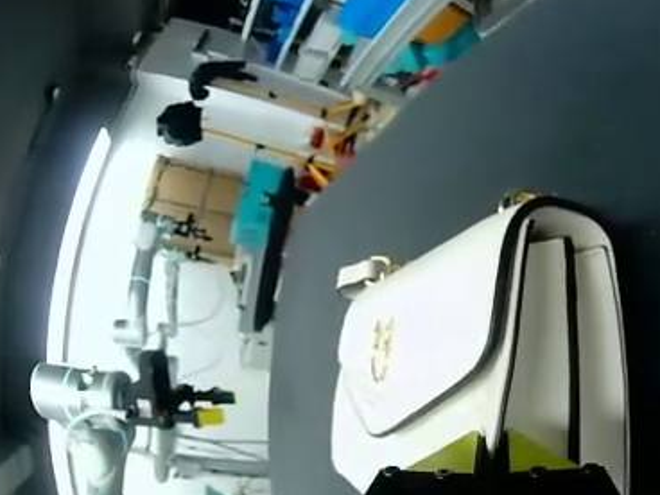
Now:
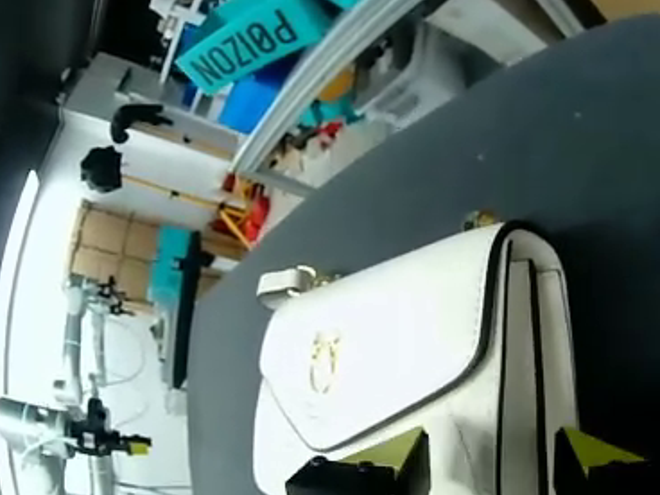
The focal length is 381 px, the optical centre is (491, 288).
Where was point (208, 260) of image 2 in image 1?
[303, 198]
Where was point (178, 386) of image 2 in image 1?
[259, 331]
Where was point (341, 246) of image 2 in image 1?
out of view
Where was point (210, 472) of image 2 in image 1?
[305, 406]
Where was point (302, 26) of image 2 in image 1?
out of view
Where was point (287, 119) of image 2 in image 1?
[421, 19]
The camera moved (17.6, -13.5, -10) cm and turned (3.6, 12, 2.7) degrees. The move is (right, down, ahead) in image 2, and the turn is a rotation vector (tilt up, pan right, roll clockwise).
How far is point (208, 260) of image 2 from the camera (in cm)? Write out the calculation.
Same point in image 1: (303, 198)
Lens distortion: too large to triangulate
Estimated depth: about 140.4 cm
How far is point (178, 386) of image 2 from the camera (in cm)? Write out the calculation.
Same point in image 1: (259, 331)
Lens distortion: too large to triangulate
Estimated depth: about 118.0 cm
